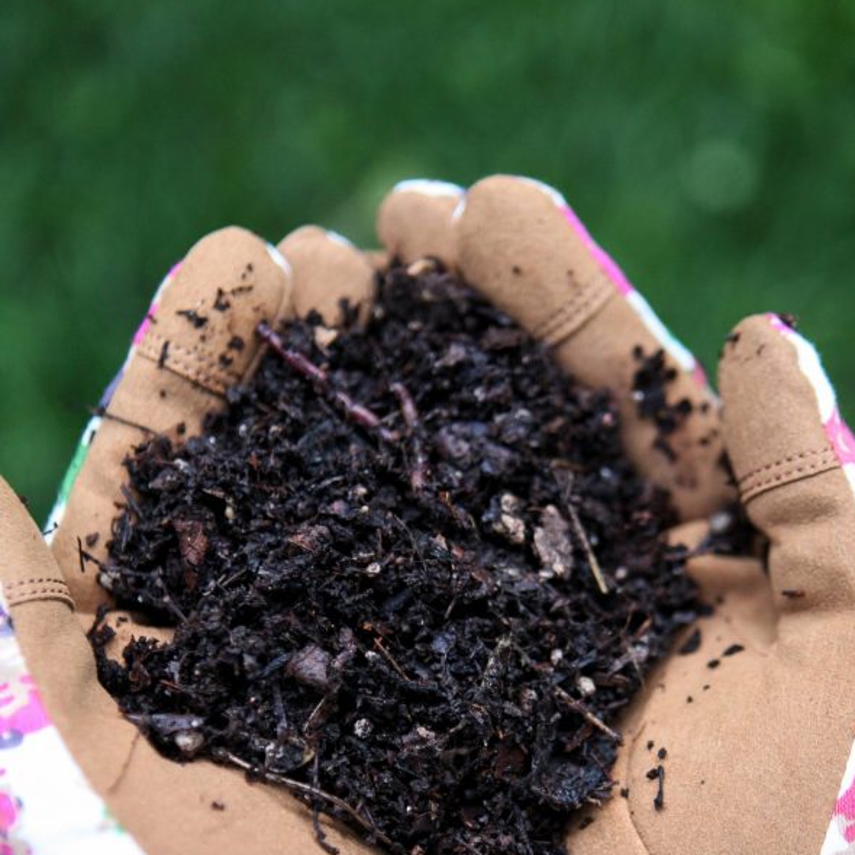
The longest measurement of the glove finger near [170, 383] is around 3.5 inches.
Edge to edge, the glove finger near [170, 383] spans 0.9 inches.
